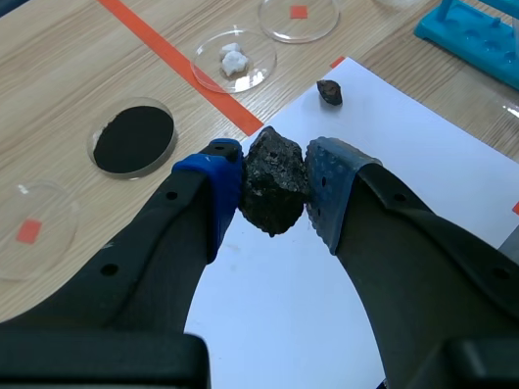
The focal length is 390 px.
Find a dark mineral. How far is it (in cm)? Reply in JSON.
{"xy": [275, 192], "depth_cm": 13.1}
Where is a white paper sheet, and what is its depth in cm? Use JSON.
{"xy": [278, 315], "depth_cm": 27.8}
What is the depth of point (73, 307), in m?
0.067
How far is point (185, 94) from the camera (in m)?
0.394
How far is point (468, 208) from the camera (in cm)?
30.0
